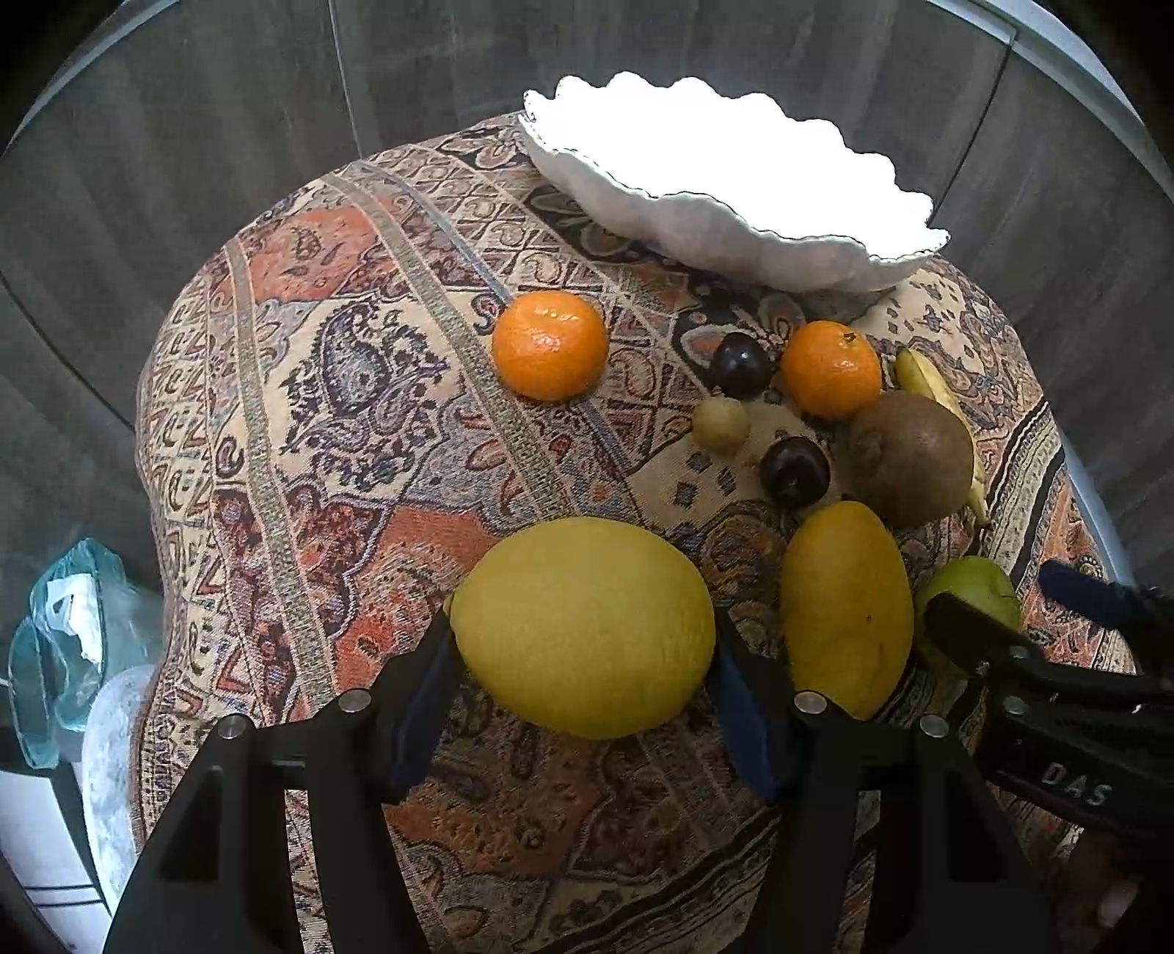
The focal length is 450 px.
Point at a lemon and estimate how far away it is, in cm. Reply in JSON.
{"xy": [585, 621], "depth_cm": 8.4}
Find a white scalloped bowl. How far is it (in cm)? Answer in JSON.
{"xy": [743, 190], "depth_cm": 26.5}
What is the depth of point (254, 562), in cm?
14.0
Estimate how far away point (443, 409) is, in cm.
17.5
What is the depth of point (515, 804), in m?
0.12
